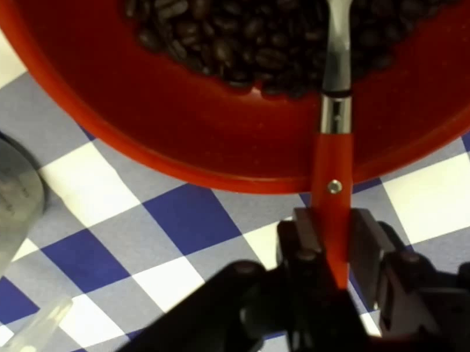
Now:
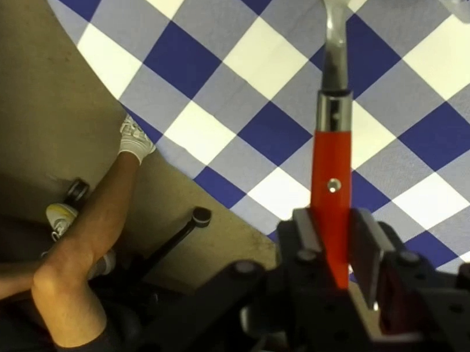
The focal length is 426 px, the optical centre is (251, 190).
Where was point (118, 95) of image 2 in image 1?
out of view
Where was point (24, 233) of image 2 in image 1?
out of view
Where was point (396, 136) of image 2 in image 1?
out of view
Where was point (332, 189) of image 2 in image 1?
moved
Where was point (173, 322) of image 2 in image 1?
on the gripper
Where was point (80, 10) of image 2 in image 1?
out of view
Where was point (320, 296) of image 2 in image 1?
on the gripper
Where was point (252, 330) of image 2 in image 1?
on the gripper
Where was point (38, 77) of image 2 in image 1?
out of view
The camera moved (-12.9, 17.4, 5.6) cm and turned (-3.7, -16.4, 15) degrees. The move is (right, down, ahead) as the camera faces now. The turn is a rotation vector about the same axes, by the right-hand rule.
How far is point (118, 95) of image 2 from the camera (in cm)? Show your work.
Same point in image 1: out of view, so can't triangulate
Depth ≈ 33.3 cm
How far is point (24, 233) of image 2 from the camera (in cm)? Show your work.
Same point in image 1: out of view, so can't triangulate
Depth ≈ 167.7 cm
